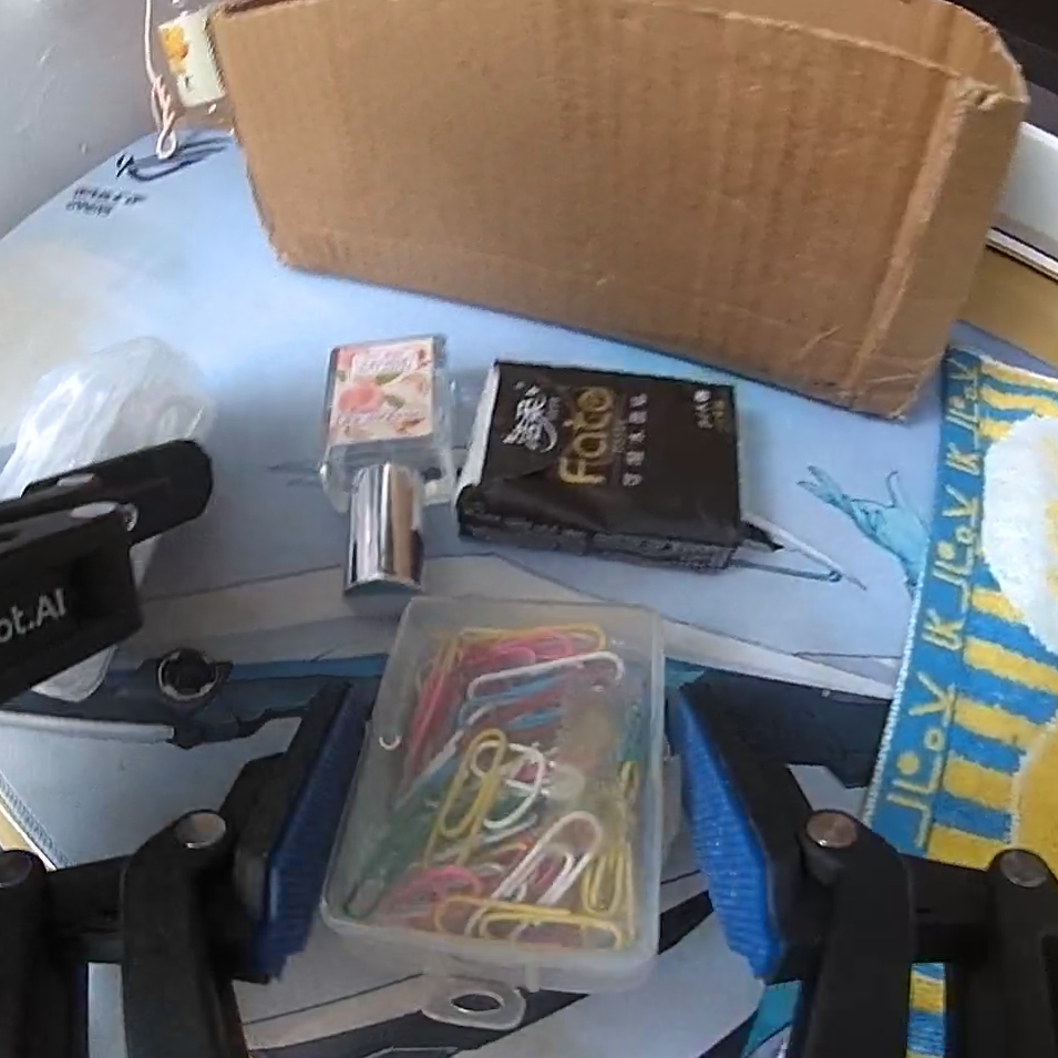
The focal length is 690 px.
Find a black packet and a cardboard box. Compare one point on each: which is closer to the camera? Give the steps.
Black packet: at (587, 463), depth ≈ 15.3 cm
Cardboard box: at (741, 158), depth ≈ 12.9 cm
Depths: 12.9 < 15.3
Closer to the camera: cardboard box
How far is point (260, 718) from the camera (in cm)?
14.1
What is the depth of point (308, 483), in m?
0.178
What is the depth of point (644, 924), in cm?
8.7
